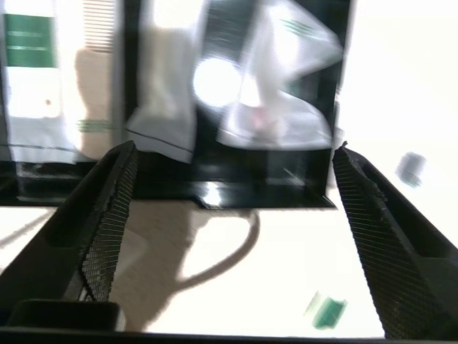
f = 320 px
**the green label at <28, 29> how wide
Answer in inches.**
About 1.0 in.

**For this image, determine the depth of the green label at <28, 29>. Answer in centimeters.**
About 18.1 cm.

